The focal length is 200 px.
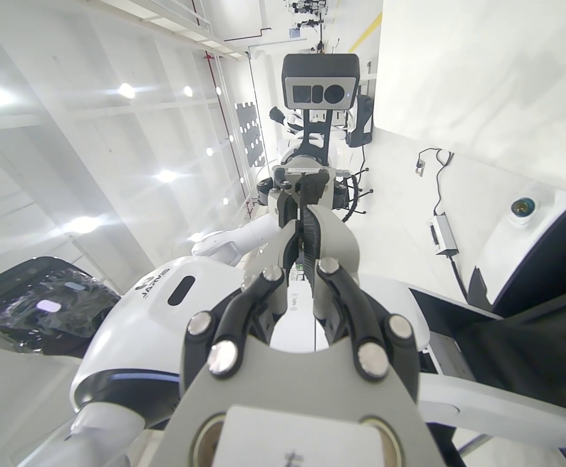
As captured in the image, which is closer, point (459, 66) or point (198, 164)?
point (459, 66)

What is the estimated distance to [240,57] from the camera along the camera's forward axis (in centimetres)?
614.3

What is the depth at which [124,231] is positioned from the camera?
3.923 meters

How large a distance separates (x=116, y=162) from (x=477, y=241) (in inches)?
208.31

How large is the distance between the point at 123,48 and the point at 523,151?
606.5 centimetres

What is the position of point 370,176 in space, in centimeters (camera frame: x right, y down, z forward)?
(108.4, -64.2, 301.0)

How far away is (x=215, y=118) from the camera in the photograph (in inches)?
241.29

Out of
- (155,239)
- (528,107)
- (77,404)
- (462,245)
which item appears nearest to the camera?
(528,107)

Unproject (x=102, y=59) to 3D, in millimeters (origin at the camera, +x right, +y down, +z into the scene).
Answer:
(-3532, -2845, 3508)

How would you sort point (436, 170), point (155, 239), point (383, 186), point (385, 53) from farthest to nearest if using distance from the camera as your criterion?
point (155, 239), point (383, 186), point (436, 170), point (385, 53)

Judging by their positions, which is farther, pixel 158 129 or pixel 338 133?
pixel 158 129

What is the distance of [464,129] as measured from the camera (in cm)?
26.1

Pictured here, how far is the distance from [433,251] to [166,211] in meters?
5.233

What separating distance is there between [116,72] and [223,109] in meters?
3.018

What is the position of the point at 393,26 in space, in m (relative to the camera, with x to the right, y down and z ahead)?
(0.220, -0.453, 0.464)

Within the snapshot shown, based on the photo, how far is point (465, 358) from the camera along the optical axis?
0.521m

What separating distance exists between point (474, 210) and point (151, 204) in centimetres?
530.8

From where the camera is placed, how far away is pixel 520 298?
1.674 feet

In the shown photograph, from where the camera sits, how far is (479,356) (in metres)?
0.487

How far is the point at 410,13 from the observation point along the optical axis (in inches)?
15.19

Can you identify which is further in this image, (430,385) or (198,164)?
(198,164)

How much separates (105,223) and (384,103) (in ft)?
16.693

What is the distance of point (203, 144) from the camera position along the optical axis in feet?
18.552
